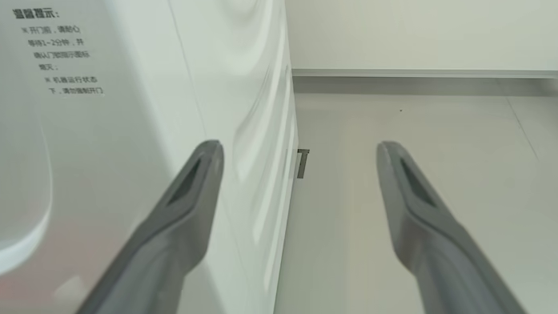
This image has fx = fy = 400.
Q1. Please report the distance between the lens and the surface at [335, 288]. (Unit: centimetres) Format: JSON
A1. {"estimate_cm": 54.5}

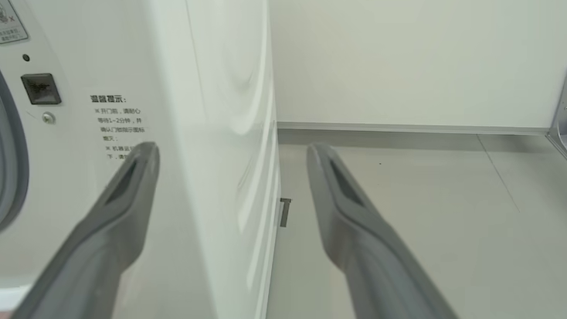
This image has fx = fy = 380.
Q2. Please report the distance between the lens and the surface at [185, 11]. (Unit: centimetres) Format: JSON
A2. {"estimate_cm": 20.2}

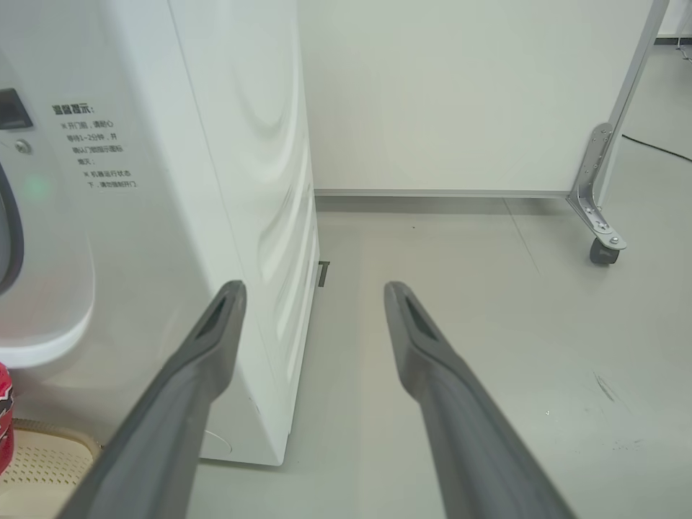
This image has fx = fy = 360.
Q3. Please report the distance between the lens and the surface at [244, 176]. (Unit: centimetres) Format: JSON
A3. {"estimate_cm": 26.9}

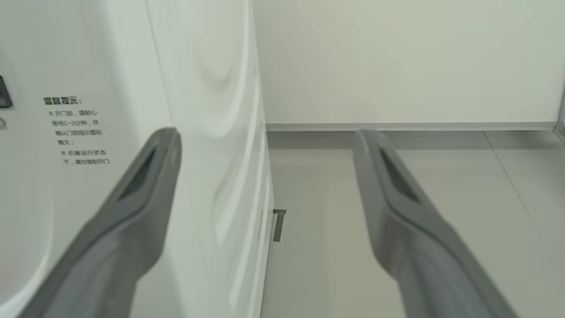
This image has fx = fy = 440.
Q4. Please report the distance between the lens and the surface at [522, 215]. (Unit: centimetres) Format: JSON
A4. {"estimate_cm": 78.0}

